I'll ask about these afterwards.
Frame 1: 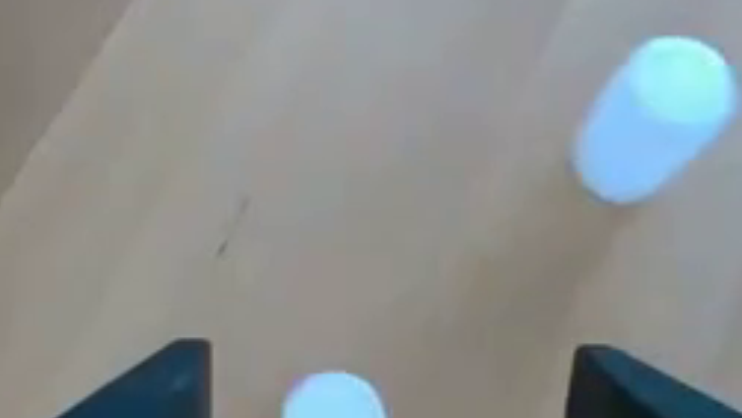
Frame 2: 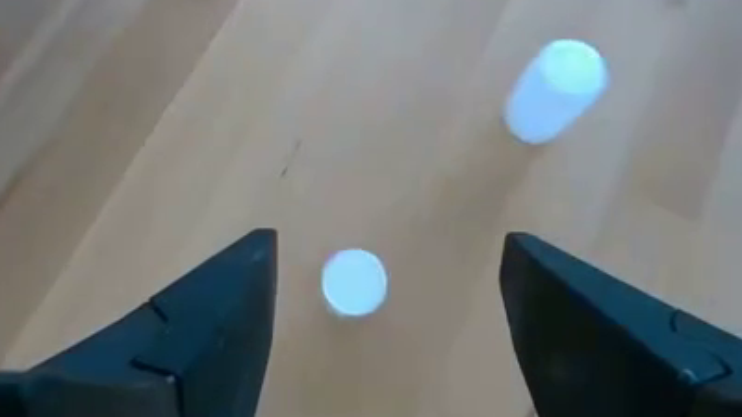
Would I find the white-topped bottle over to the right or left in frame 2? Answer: right
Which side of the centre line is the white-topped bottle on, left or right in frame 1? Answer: right
